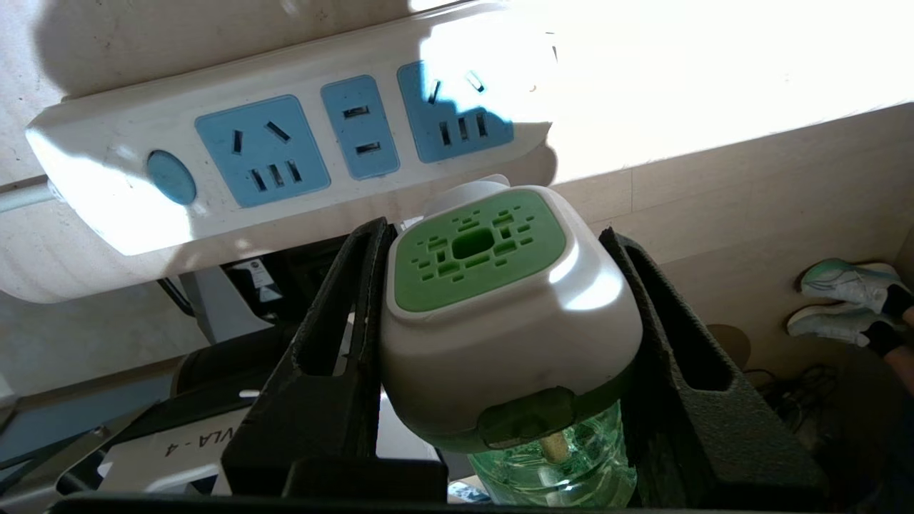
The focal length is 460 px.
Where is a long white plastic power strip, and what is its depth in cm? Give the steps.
Location: (96, 136)
Opposite edges: (57, 189), (555, 66)
Size in the image = sqrt((555 - 57)^2 + (189 - 66)^2) = 513 px
Real size ≈ 17.7 cm
Depth = focal length * real size / size in the image = 460 * 17.7 / 513 = 15.9 cm
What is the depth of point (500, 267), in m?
0.085
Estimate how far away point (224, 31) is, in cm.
15.8
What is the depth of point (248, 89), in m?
0.149
